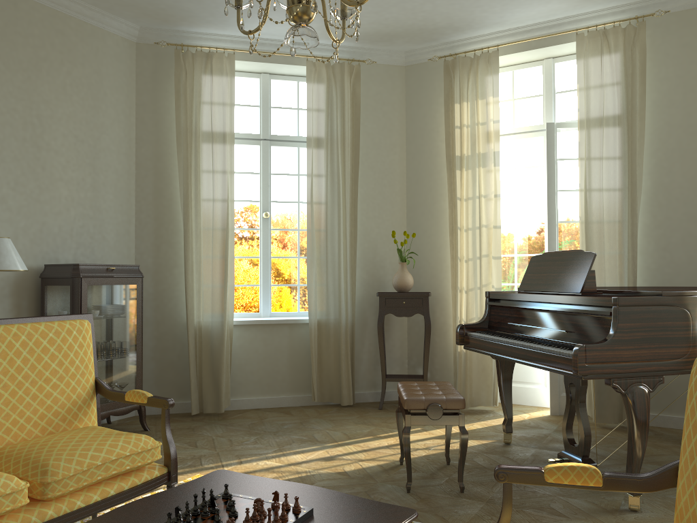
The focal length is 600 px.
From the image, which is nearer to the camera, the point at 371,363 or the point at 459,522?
the point at 459,522

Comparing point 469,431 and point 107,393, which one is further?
point 469,431

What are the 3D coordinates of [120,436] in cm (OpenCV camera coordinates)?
(-100, 77, 265)

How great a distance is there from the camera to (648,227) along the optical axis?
5.16m

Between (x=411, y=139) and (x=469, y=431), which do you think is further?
(x=411, y=139)

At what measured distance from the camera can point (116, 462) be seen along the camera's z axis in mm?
2509

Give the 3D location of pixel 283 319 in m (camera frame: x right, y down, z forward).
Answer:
(-0.64, 0.57, 5.92)

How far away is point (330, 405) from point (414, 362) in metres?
0.98

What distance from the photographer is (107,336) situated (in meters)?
4.71

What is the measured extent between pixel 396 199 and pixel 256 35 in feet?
6.95

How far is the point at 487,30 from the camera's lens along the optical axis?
5717 millimetres

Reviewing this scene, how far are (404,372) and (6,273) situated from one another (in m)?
3.75

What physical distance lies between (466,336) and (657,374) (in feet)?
4.79

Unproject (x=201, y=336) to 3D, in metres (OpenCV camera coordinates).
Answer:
(-1.37, 0.70, 5.65)

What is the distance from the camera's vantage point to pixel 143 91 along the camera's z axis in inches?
224

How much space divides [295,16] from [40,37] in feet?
11.9

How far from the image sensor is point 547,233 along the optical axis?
18.2 feet

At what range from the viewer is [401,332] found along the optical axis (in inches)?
247

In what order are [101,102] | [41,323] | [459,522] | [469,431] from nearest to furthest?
[41,323]
[459,522]
[469,431]
[101,102]

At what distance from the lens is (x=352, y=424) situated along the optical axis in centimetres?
521

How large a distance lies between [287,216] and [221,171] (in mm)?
943

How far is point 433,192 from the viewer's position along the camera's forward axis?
6165 mm

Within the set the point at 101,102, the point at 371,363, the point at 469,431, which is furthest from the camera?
the point at 371,363
